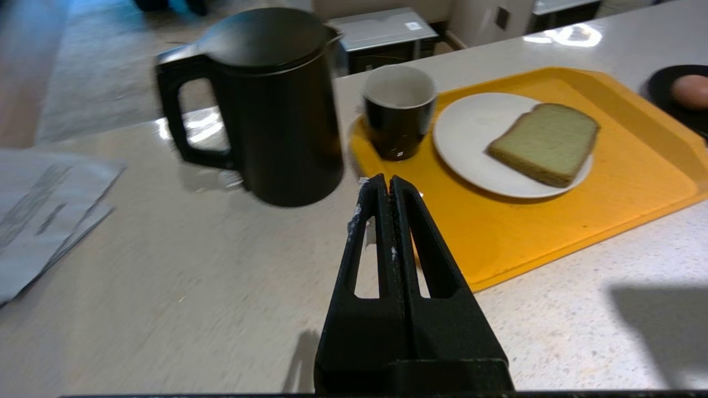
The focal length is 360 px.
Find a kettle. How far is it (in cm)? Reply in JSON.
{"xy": [276, 105], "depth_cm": 32.9}
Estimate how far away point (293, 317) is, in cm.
35.2
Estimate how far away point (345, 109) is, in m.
0.551
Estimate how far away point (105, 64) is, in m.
2.137
